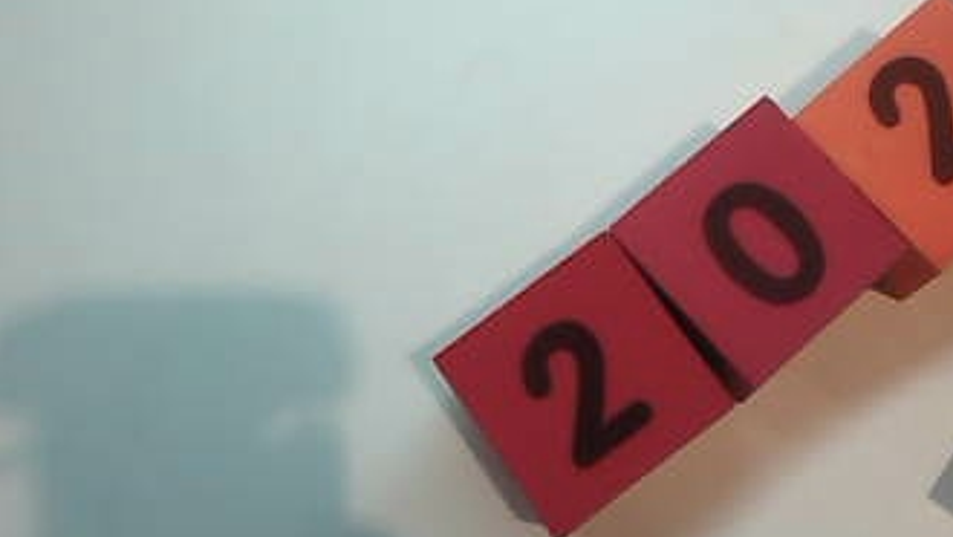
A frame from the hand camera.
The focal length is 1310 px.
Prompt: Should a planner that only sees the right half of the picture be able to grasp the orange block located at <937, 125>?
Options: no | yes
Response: yes

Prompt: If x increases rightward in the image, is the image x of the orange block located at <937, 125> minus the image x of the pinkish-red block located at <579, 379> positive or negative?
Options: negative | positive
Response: positive

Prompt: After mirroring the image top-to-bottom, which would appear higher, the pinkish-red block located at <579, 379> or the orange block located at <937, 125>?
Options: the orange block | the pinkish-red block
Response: the pinkish-red block

